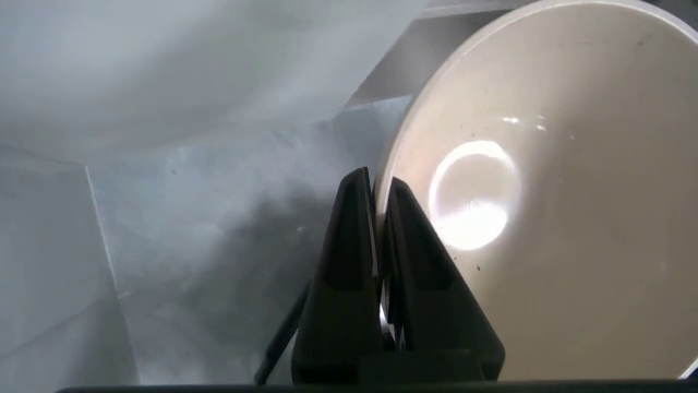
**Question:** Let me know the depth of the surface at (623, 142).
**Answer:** 147 millimetres

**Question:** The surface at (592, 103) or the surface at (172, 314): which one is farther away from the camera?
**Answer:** The surface at (172, 314)

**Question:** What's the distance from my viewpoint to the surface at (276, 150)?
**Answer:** 673 millimetres

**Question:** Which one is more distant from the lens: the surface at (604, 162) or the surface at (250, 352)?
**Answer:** The surface at (250, 352)

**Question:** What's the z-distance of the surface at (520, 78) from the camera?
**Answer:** 138 millimetres

